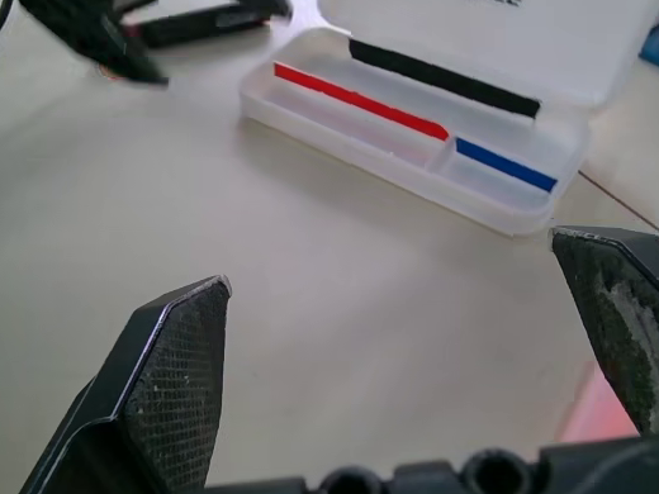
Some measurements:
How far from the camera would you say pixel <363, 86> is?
around 32.3cm
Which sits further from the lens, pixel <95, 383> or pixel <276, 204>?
pixel <276, 204>
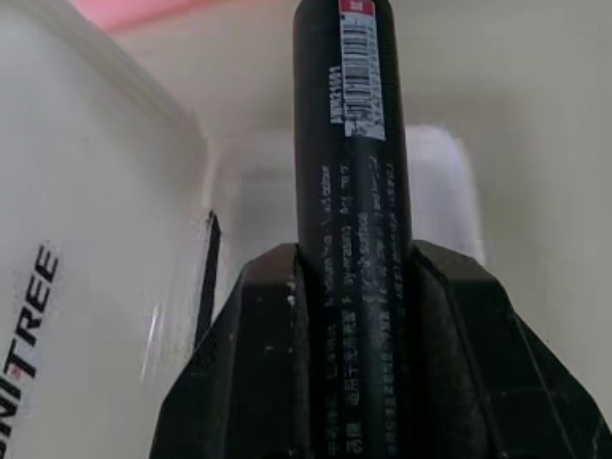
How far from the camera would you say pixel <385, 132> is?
around 9.7cm
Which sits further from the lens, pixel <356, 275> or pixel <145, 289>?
pixel <145, 289>
